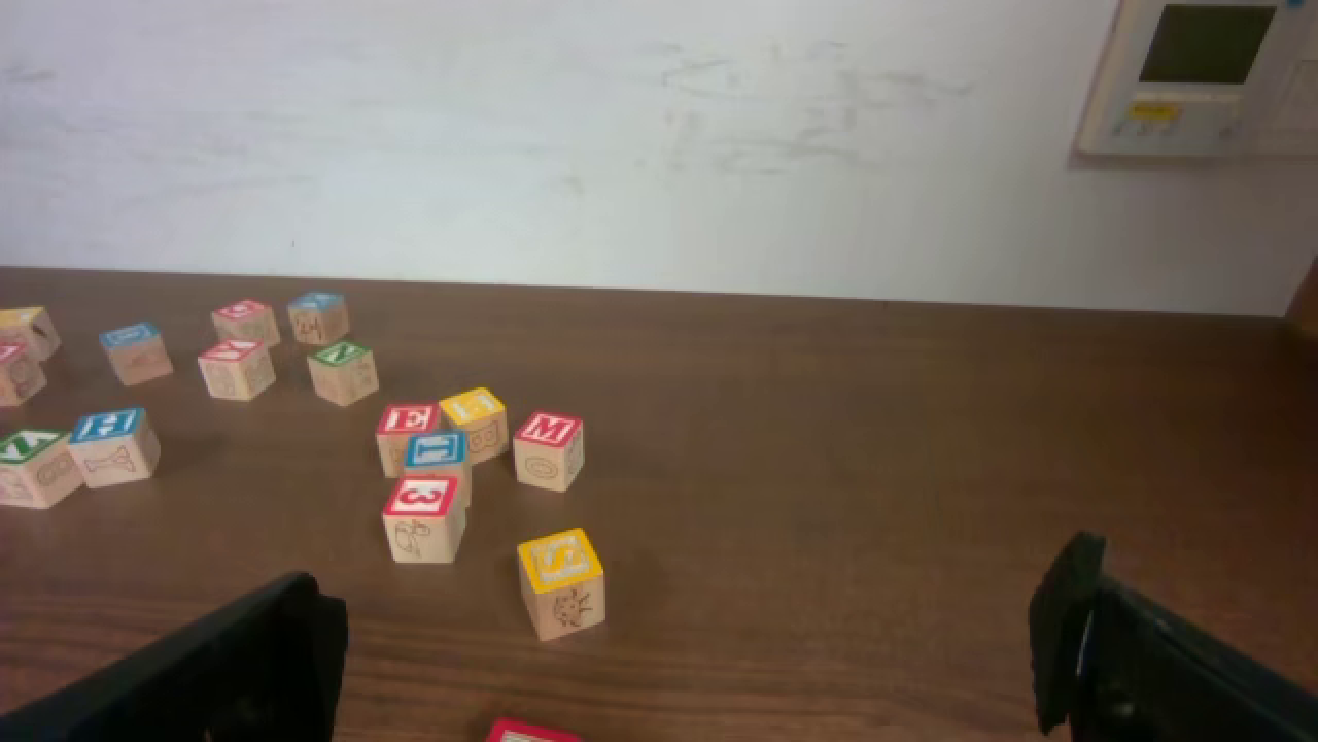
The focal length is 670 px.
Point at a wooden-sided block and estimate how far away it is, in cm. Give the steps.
Location: (423, 512)
Opposite edges: (424, 477), (424, 561)
Size in the image = 561 - 477 = 84 px
Physical size ≈ 4.1 cm
Depth = focal length * physical size / size in the image = 670 * 4.1 / 84 = 32.7 cm
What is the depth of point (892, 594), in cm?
31.8
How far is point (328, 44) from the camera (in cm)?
53.2
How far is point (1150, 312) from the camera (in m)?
0.622
